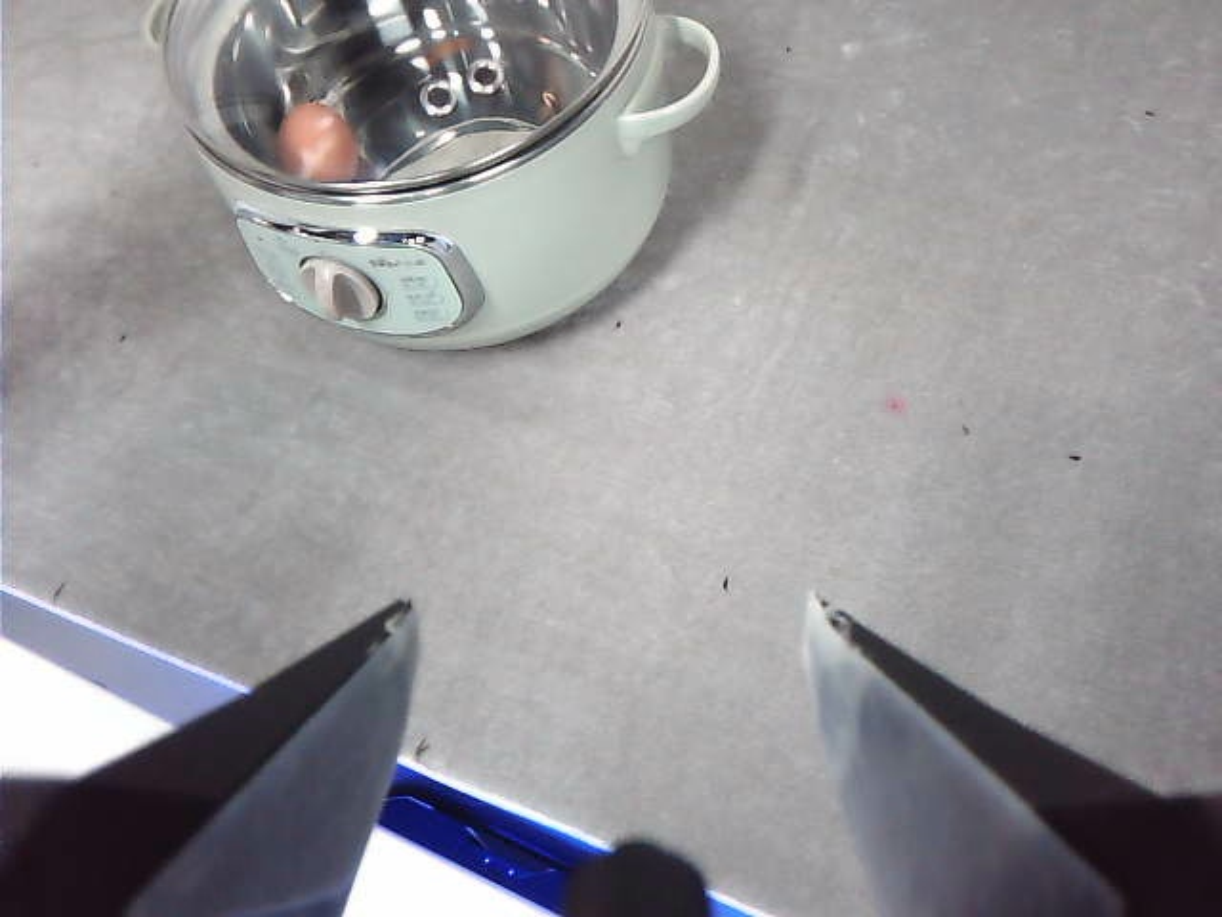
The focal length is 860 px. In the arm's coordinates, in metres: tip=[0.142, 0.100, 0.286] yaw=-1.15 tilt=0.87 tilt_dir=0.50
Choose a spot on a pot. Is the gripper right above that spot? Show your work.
Pot: at (501, 230)
Where the gripper would land: (674, 818)
Gap right in the picture: about -0.072 m
Gap up in the picture: about 0.237 m
Picture right, in the arm's axes = (cos(yaw), sin(yaw)) = (cos(-1.15), sin(-1.15)) = (0.408, -0.913)
Picture up, in the arm's axes = (-sin(yaw), cos(yaw)) = (0.913, 0.408)
Move = gap right * picture right + gap up * picture up = -0.072 * (0.408, -0.913) + 0.237 * (0.913, 0.408) = (0.187, 0.162) m
Target = tip + move = (0.142, 0.100) + (0.187, 0.162) = (0.329, 0.262) m
Length of the move = sqrt(0.187^2 + 0.162^2) = 0.247 m
Lined up (within 0.02 m)? 0.247 >= 0.02, so no
